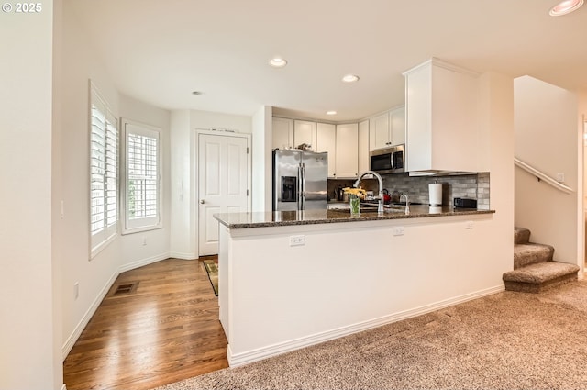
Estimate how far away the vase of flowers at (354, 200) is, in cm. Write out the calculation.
Edges: (354, 187), (354, 217)
Physical size ≈ 27.1 cm
Apparent size = 217 − 187 = 30 px
Focal length ≈ 270 px
Depth = focal length × physical size / apparent size = 270 × 27.1 / 30 = 243.9 cm
